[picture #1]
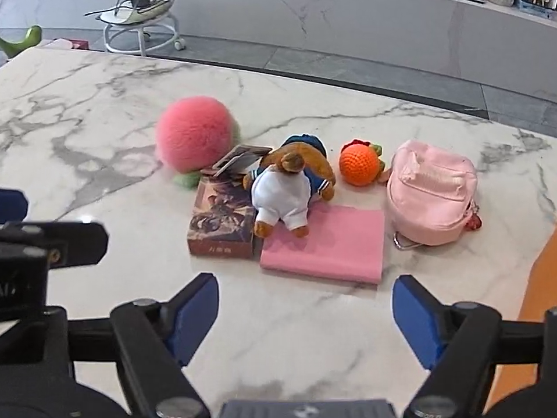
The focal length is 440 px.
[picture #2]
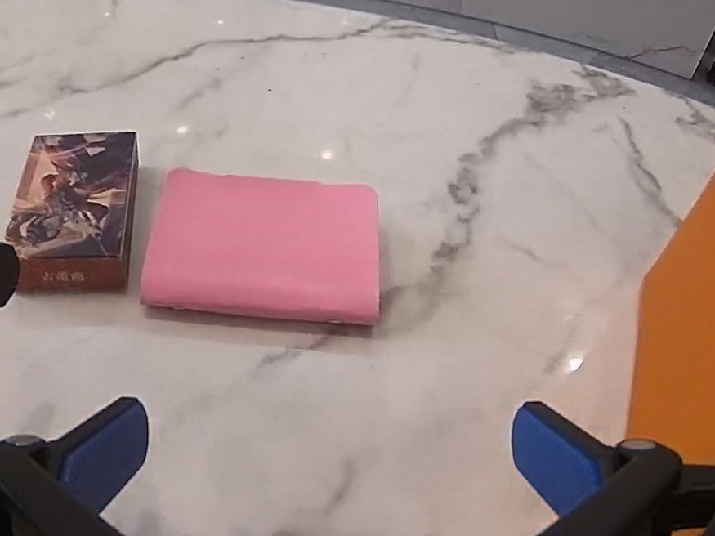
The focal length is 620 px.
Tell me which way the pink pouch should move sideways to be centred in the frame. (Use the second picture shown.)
Right.

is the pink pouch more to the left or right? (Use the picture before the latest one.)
Right.

